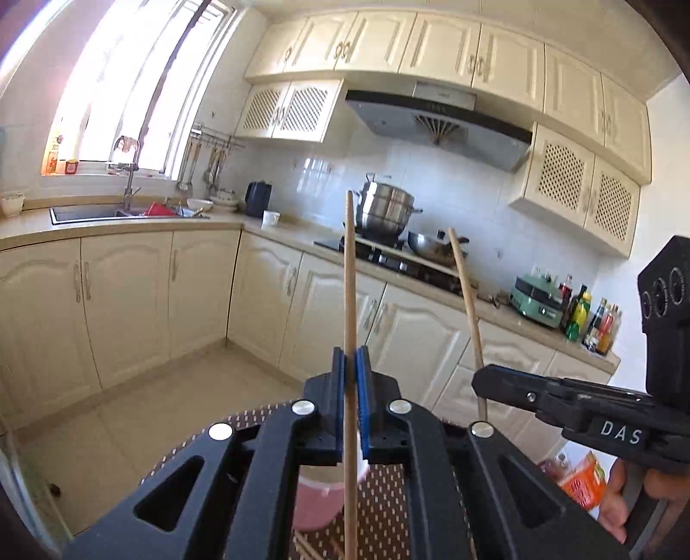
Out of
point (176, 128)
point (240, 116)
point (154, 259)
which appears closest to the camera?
point (154, 259)

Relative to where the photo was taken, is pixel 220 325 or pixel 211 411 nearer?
pixel 211 411

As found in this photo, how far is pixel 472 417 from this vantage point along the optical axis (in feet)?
3.371

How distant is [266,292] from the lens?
51.88 inches

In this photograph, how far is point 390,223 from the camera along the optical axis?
126.7 centimetres

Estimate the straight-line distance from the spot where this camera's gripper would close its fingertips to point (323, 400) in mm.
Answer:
49

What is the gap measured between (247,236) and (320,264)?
45.5cm

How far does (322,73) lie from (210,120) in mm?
795

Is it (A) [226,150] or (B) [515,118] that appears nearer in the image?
(B) [515,118]

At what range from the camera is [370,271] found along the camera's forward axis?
108.9 cm

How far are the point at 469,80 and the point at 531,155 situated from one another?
1.566 ft

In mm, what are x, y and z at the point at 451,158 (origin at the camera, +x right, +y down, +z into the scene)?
(639, -796, 1394)

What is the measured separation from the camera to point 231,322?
1.464m

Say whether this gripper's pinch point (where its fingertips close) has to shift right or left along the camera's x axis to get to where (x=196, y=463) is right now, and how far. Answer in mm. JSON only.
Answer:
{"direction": "left", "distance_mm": 40}

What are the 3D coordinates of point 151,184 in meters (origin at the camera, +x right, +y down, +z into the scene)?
(-1.144, -0.608, 1.154)

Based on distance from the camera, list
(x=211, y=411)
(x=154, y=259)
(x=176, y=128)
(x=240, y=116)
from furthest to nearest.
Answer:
(x=240, y=116) > (x=176, y=128) > (x=211, y=411) > (x=154, y=259)

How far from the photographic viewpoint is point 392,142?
1.514m

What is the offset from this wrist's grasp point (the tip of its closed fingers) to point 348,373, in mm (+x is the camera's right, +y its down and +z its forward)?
(1, 1, -23)

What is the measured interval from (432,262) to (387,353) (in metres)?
0.451

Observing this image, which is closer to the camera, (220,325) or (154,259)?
(154,259)

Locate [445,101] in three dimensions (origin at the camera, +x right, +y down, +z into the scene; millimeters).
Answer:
(484, -920, 1001)

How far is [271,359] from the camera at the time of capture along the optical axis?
1.392m

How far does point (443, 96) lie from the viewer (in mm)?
996

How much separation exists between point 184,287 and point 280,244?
51.2cm

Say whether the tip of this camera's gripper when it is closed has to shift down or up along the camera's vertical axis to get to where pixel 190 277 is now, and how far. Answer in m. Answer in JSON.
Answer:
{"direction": "up", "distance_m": 0.085}

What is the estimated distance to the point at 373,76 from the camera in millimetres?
1102

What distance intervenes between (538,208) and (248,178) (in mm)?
1999
